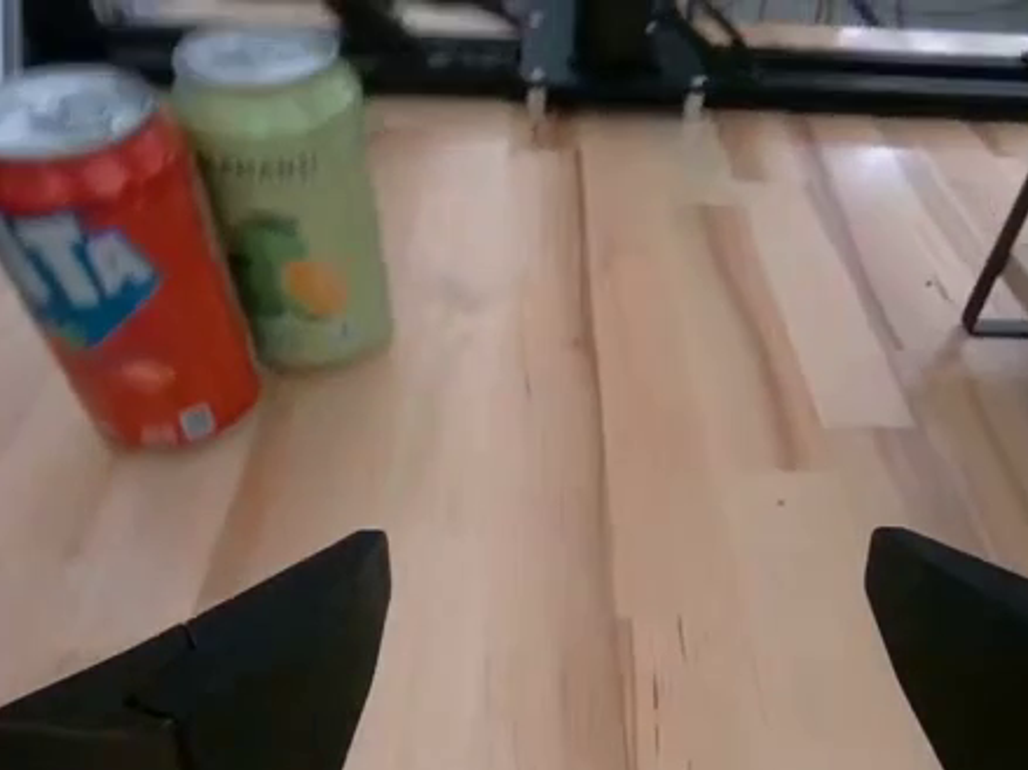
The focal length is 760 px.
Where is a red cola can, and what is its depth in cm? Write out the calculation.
Pixel: (73, 172)
Endpoints: (23, 303), (205, 196)
Apparent size = sqrt((205 - 23)**2 + (303 - 196)**2) = 211 px
Physical size ~ 6.5 cm
Distance from the camera = focal length * physical size / apparent size = 760 * 6.5 / 211 = 23.4 cm
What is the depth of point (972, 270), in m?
0.41
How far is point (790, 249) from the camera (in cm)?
41.5
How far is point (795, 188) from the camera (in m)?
0.46
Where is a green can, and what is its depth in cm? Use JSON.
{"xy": [268, 97], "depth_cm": 24.5}
